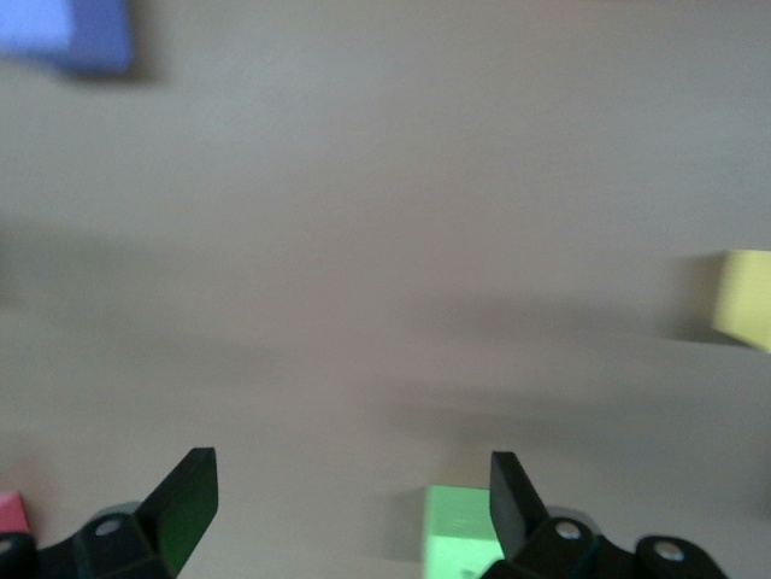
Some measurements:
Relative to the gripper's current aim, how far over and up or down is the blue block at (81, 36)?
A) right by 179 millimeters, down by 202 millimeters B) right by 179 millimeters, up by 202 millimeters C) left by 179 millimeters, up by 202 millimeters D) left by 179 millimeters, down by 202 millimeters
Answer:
C)
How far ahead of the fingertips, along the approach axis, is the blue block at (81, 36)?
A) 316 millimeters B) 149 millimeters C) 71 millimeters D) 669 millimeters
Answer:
B)
